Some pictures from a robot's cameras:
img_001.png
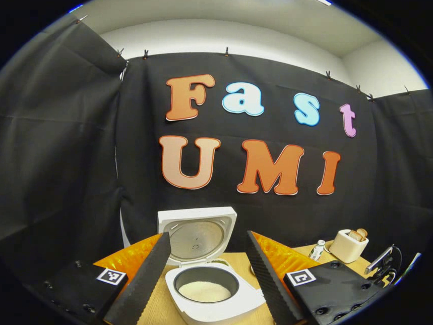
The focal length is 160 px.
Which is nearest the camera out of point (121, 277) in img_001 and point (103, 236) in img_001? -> Point (121, 277) in img_001
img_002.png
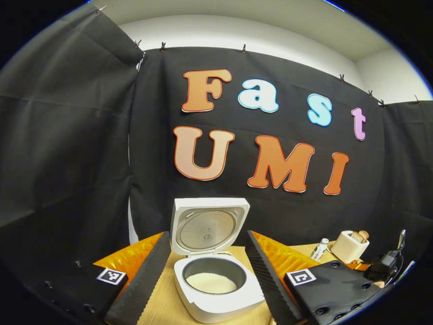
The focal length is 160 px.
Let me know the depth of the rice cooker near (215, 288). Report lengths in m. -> 0.394 metres
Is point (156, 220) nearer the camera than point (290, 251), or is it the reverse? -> Point (290, 251)
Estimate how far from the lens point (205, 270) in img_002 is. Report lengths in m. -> 0.477 metres
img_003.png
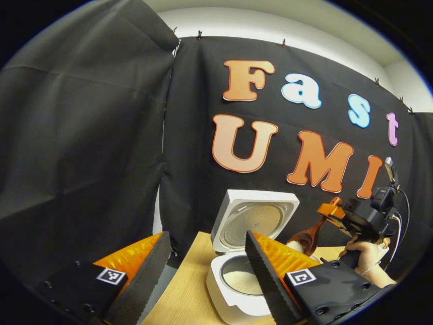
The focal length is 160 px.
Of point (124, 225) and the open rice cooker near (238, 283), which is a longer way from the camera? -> Point (124, 225)
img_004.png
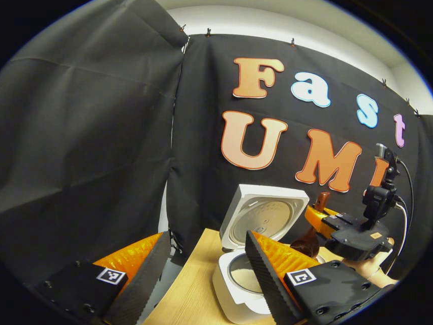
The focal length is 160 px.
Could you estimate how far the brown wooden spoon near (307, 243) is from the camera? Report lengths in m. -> 0.241 metres
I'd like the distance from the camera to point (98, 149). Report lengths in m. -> 0.398 metres
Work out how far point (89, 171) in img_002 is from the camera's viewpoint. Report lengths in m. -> 0.525 metres
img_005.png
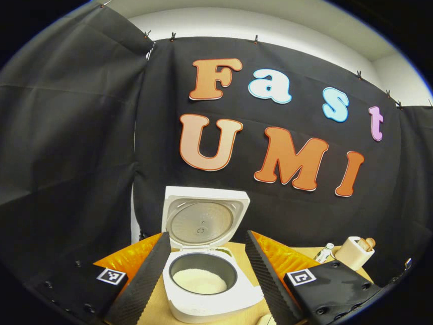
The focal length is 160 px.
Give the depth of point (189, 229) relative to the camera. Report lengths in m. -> 0.434 metres
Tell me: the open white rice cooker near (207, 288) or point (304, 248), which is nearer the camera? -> The open white rice cooker near (207, 288)
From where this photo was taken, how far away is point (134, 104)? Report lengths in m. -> 0.779 metres
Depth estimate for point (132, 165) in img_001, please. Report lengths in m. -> 0.822 metres
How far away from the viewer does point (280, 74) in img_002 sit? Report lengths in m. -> 0.765 metres
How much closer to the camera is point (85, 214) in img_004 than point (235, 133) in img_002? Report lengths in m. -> 0.447 metres
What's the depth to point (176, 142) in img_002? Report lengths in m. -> 0.839 metres
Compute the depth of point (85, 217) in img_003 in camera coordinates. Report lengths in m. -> 0.379 metres
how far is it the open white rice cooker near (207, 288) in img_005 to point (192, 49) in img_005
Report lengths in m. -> 1.313 metres
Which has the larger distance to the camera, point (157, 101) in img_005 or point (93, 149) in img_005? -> Point (157, 101) in img_005
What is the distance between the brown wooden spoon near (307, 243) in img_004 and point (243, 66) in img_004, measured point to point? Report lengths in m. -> 0.922 metres
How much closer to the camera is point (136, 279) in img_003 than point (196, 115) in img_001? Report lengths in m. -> 0.743 metres
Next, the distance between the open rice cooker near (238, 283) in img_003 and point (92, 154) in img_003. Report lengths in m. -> 0.688 metres
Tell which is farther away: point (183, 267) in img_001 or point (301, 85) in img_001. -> Point (301, 85) in img_001
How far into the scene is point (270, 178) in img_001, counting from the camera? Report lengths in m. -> 0.795 metres
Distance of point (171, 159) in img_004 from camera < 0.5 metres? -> Nope
